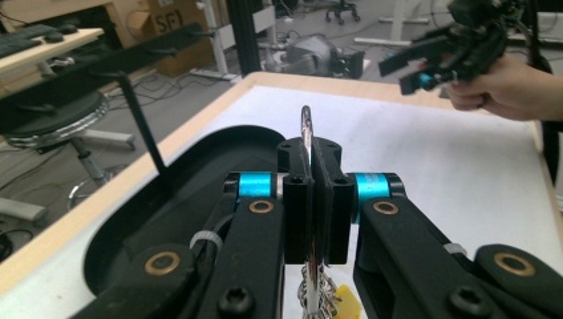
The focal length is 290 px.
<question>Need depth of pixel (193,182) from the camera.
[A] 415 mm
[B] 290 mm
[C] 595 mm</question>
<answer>A</answer>
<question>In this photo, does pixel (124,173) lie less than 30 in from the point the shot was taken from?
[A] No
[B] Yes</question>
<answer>B</answer>
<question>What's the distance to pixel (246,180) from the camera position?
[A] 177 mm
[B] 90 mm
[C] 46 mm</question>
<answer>B</answer>
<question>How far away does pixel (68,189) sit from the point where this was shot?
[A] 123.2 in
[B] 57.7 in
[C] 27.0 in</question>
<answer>B</answer>
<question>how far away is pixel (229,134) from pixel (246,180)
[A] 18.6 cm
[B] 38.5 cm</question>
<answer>B</answer>
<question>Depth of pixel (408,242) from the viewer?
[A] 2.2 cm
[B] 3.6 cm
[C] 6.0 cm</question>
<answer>C</answer>
